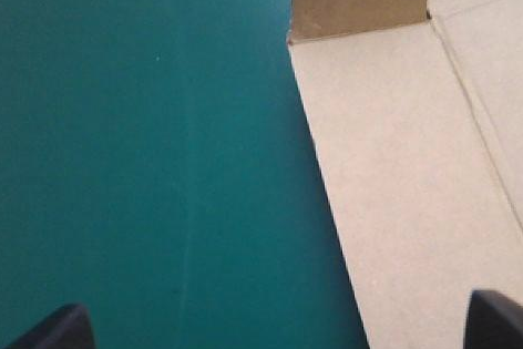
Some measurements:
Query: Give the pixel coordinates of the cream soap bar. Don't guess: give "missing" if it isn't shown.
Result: missing
